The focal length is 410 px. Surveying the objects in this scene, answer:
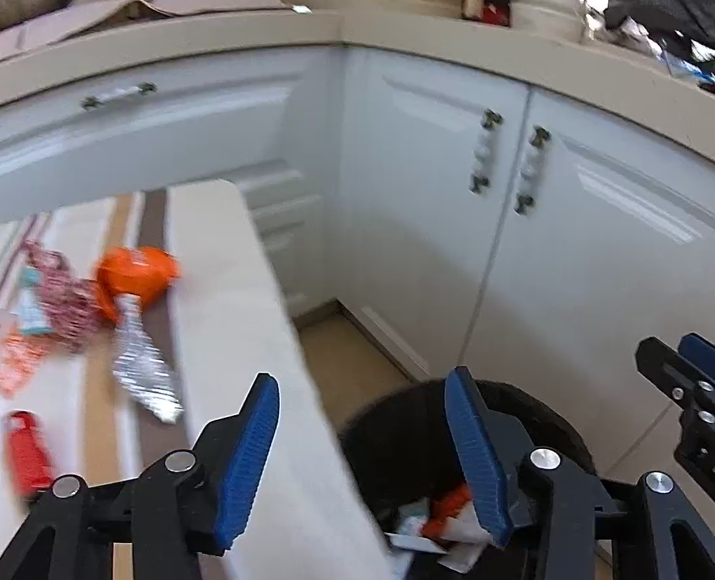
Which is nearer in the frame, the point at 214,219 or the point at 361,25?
the point at 214,219

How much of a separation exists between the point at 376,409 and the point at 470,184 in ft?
1.069

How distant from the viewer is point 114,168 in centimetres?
55.2

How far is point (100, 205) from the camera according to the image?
14.21 inches

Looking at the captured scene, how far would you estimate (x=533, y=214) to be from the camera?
499 mm

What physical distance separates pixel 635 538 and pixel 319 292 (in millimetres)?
975

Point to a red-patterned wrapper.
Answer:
(57, 292)

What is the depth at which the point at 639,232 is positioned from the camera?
14.91 inches

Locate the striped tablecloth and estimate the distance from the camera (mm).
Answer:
[236, 339], 229 mm

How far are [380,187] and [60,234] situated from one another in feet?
1.844

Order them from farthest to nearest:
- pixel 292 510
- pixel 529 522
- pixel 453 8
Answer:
pixel 453 8 → pixel 292 510 → pixel 529 522

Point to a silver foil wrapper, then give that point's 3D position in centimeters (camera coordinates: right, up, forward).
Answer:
(143, 366), at (-11.2, -4.1, 19.0)

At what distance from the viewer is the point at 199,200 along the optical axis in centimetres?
37.1

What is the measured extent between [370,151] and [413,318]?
336 millimetres

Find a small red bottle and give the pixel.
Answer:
[26, 455]

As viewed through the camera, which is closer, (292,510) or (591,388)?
(292,510)

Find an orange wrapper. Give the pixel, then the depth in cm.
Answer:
(136, 276), 22.1 cm

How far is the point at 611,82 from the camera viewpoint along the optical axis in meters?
0.317

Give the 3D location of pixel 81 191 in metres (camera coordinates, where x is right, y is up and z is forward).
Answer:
(-0.447, 0.156, 0.532)

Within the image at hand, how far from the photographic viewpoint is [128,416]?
0.178 metres

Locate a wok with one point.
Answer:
(18, 2)

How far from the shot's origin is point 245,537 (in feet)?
0.457

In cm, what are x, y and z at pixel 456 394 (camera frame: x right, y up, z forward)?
(2.8, -3.0, 11.0)
